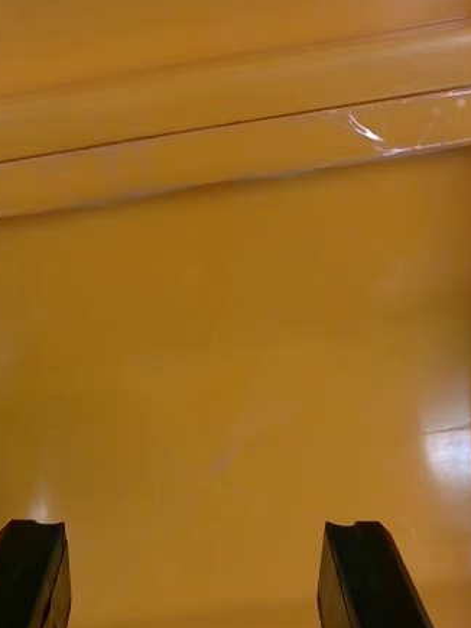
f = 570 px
Question: distance from the point at (223, 586) to the point at (97, 61)? Report lengths in cm. Answer in a sentence.
Answer: It's about 25.6cm.

Question: Give the 3D distance separating the point at (444, 452) and the bare bin floor seen at (211, 378). Report lengths in cm. Answer in a sentence.
Answer: The distance is about 11.5cm.

Question: Give the depth of the bare bin floor seen at (211, 378) relative to the camera. Report lengths in cm. Answer in a sentence.
Answer: I'd estimate 25.7cm.

Question: I need to know: is the point at (223, 586) over 10cm from the camera? Answer yes or no.
Answer: yes

